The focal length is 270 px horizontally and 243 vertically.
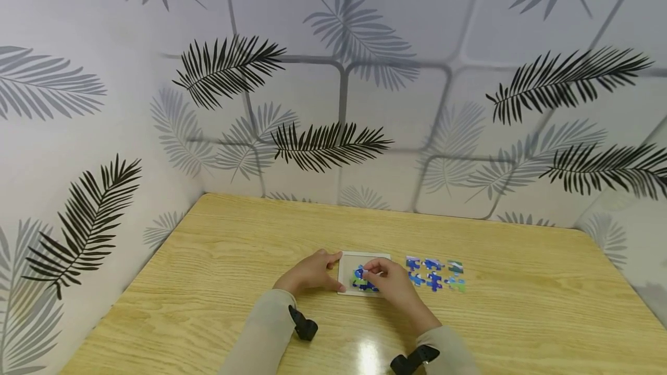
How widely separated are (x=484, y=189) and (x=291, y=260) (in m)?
0.481

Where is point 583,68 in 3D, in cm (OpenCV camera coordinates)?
(42.0, -22.1, 44.9)

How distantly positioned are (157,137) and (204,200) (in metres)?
0.227

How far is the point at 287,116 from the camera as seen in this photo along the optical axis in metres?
0.570

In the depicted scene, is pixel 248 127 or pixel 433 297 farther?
pixel 248 127

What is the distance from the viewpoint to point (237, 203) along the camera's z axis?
0.716 metres

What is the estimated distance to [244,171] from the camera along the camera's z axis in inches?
26.90

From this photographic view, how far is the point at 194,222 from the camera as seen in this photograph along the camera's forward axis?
0.660 meters

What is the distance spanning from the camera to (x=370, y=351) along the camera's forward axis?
44.2 centimetres

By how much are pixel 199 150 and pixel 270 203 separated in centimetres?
22.3

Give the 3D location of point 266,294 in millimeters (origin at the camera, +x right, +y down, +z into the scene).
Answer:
(-101, 180, 411)

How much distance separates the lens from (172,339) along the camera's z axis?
0.453m

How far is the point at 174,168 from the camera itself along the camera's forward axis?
0.622 meters

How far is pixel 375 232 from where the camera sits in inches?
25.44

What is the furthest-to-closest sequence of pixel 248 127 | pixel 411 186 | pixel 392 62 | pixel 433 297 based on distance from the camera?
1. pixel 411 186
2. pixel 248 127
3. pixel 433 297
4. pixel 392 62

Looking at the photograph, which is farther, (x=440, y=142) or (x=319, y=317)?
(x=440, y=142)

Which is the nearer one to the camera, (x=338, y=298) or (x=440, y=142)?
(x=338, y=298)

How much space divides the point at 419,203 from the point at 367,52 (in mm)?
406

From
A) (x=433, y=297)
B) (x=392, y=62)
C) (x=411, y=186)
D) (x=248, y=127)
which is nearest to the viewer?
(x=392, y=62)

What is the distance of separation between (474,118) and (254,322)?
55.0 centimetres

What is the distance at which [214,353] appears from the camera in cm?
43.5

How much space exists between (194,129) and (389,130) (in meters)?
0.437

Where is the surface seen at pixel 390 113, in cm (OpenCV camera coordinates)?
(11.6, -16.6, 53.7)
